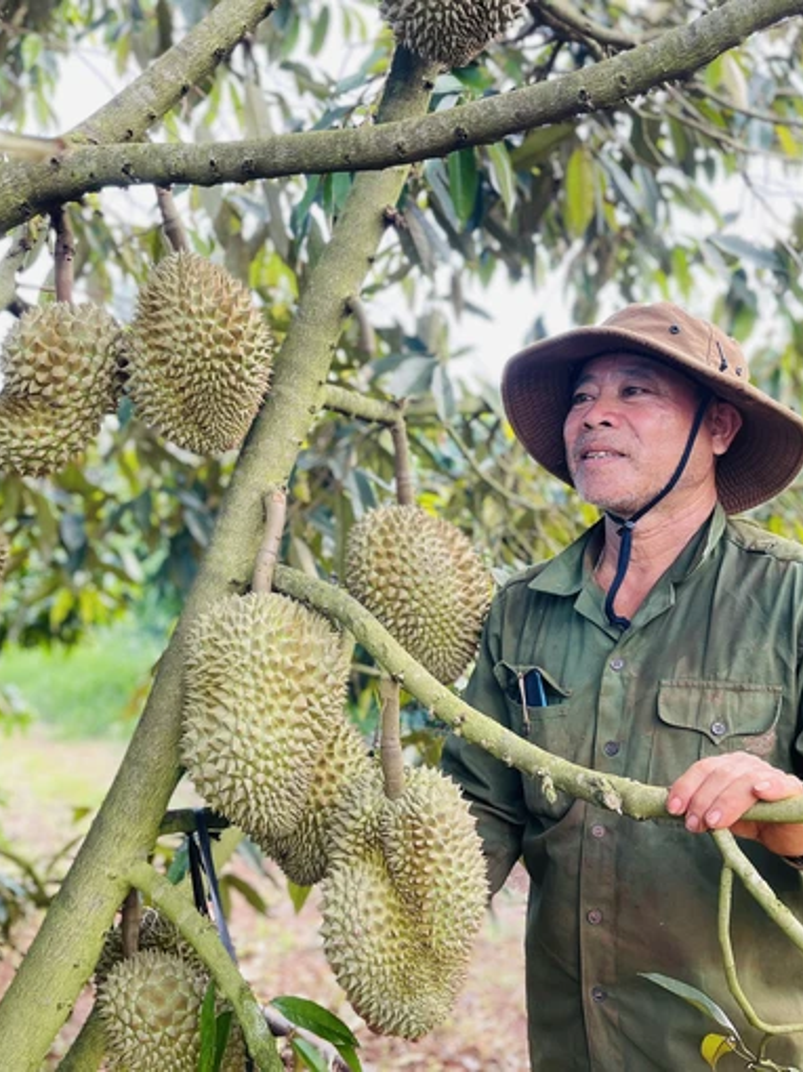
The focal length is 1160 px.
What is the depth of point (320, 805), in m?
1.45
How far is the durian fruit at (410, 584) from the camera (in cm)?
158.1
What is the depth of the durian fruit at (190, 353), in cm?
148.0
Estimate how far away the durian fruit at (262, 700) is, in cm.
134.9
